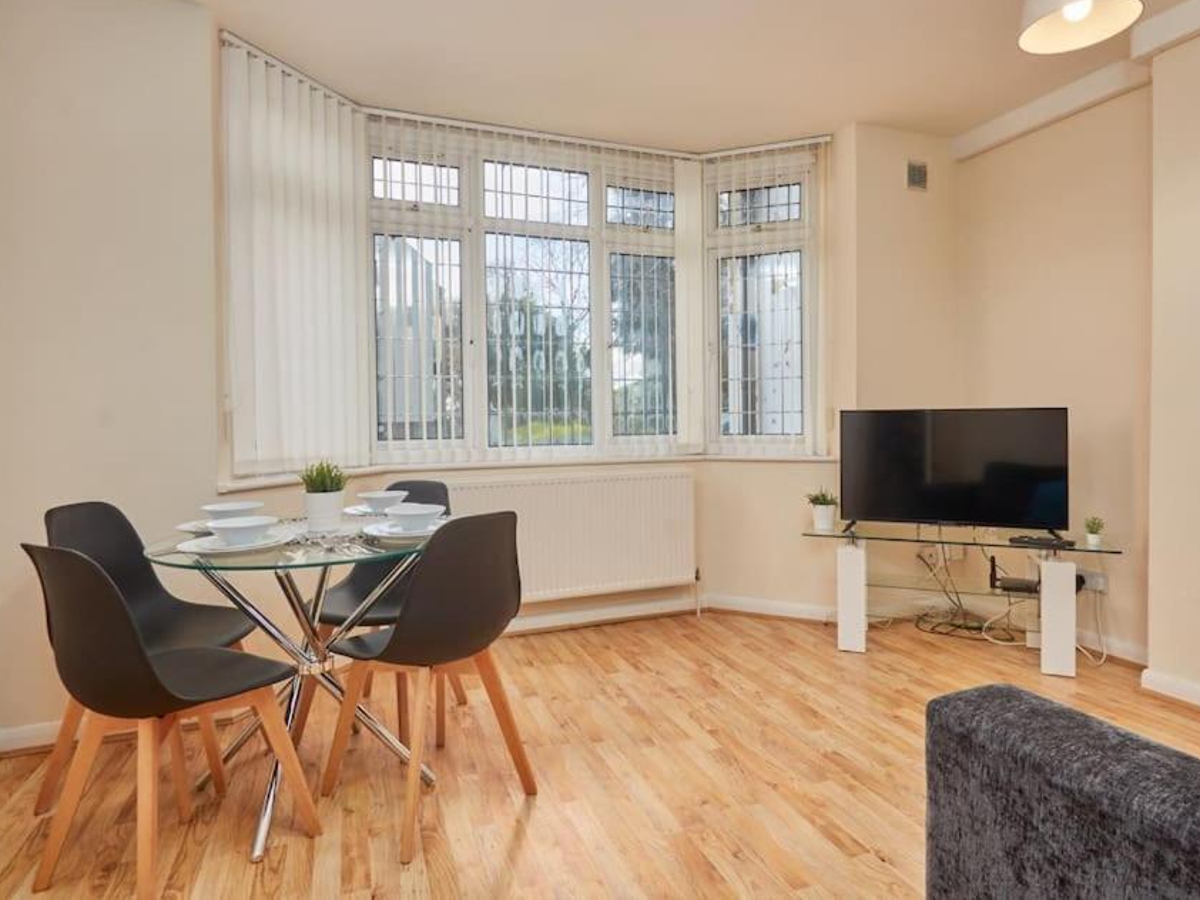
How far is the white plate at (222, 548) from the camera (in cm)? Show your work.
Opposite edges: (175, 544), (288, 543)
True size ≈ 33.7 cm
Size in pixels = √((288 - 175)² + (544 - 543)²) = 113 px
Focal length ≈ 680 px
Distance from the camera = focal length × true size / size in pixels = 680 × 33.7 / 113 = 202.8 cm
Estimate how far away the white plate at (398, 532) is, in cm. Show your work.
Opposite edges: (361, 528), (444, 524)
True size ≈ 26.9 cm
Size in pixels = √((444 - 361)² + (528 - 524)²) = 83 px
Distance from the camera = focal length × true size / size in pixels = 680 × 26.9 / 83 = 220.4 cm
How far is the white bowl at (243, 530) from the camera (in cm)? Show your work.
Opposite edges: (209, 529), (278, 522)
True size ≈ 21.1 cm
Size in pixels = √((278 - 209)² + (529 - 522)²) = 69 px
Distance from the camera = focal length × true size / size in pixels = 680 × 21.1 / 69 = 207.9 cm
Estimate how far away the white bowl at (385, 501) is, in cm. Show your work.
Opposite edges: (357, 498), (407, 495)
True size ≈ 19.5 cm
Size in pixels = √((407 - 357)² + (498 - 495)²) = 50 px
Distance from the camera = focal length × true size / size in pixels = 680 × 19.5 / 50 = 265.2 cm
